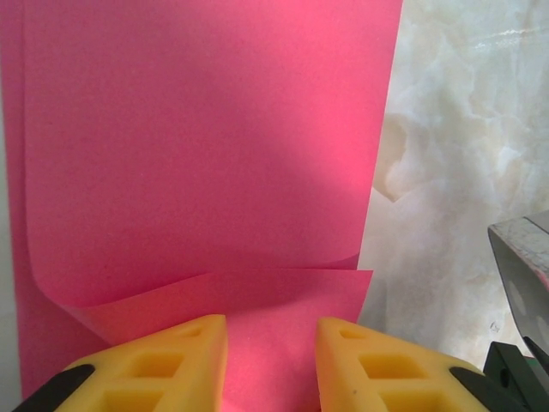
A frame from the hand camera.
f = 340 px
Query: What's the offset between my fingertips and the paper at pixel [207, 154], per axis of my own frame, in centimetres?
Result: 2 centimetres left / 5 centimetres up / 1 centimetre forward
